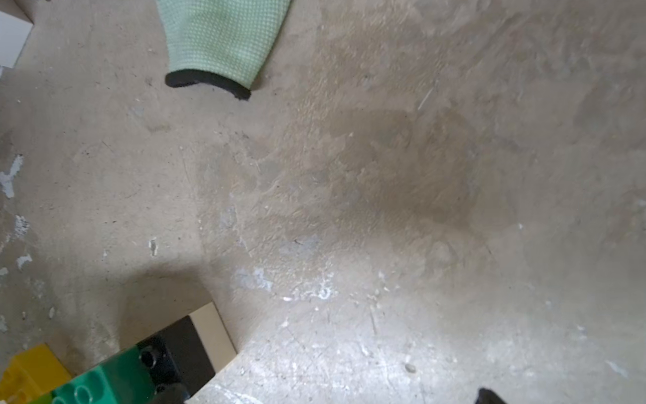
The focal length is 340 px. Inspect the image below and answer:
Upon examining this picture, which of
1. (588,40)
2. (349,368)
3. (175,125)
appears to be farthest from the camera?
(175,125)

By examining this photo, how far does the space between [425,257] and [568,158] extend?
0.067m

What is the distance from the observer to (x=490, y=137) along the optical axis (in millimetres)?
143

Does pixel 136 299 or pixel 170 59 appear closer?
pixel 170 59

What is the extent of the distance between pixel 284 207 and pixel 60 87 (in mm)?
164

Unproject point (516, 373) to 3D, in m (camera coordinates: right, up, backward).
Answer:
(0.085, -0.070, -0.144)

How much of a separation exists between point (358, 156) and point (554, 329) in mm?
108

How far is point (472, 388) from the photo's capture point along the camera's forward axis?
14.9 centimetres

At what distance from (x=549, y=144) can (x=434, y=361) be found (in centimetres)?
10.0

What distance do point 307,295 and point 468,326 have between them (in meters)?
0.077

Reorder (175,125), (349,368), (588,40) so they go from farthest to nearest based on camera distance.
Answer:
(175,125)
(349,368)
(588,40)

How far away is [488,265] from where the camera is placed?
0.476 ft

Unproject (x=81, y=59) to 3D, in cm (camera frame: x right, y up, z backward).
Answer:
(-14.5, 7.9, -20.6)

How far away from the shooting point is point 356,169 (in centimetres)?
16.0

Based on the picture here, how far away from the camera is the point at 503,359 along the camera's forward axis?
145 millimetres

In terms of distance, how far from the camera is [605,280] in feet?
0.437

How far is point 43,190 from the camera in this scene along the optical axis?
0.725ft

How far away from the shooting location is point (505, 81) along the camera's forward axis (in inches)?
5.53

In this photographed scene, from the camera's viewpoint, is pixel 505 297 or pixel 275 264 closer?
pixel 505 297

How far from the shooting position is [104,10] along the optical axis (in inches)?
7.82

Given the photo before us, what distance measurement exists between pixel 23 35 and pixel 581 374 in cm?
34.6

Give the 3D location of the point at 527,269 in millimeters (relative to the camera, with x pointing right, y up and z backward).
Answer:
(86, -27, -141)
